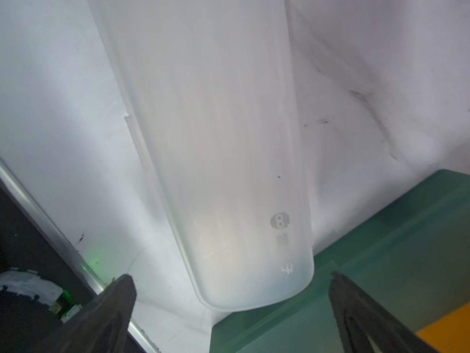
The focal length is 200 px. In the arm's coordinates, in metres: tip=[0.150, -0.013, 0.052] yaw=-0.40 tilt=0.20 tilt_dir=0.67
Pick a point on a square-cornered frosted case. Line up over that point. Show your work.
Square-cornered frosted case: at (239, 205)
Where the gripper would land: (233, 256)
Error right in the picture ~ 0.004 m
Error up in the picture ~ 0.029 m
Picture right, in the arm's axes = (cos(yaw), sin(yaw)) = (cos(-0.40), sin(-0.40)) = (0.921, -0.389)
Picture up, in the arm's axes = (-sin(yaw), cos(yaw)) = (0.389, 0.921)
Move = error right * picture right + error up * picture up = 0.004 * (0.921, -0.389) + 0.029 * (0.389, 0.921) = (0.015, 0.025) m
New position = tip + move = (0.150, -0.013) + (0.015, 0.025) = (0.165, 0.012) m
Length of the move = sqrt(0.015**2 + 0.025**2) = 0.029 m
Lined up before the move (within 0.02 m)? 0.029 >= 0.02, so no
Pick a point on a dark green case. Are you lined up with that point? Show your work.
Dark green case: at (437, 249)
Where the gripper would land: (233, 256)
Error right in the picture ~ 0.110 m
Error up in the picture ~ 0.007 m
Picture right, in the arm's axes = (cos(yaw), sin(yaw)) = (cos(-0.40), sin(-0.40)) = (0.921, -0.389)
Picture up, in the arm's axes = (-sin(yaw), cos(yaw)) = (0.389, 0.921)
Move = error right * picture right + error up * picture up = 0.110 * (0.921, -0.389) + 0.007 * (0.389, 0.921) = (0.104, -0.036) m
New position = tip + move = (0.150, -0.013) + (0.104, -0.036) = (0.254, -0.049) m
Length of the move = sqrt(0.104**2 + (-0.036)**2) = 0.110 m
Lined up (within 0.02 m)? 0.110 >= 0.02, so no
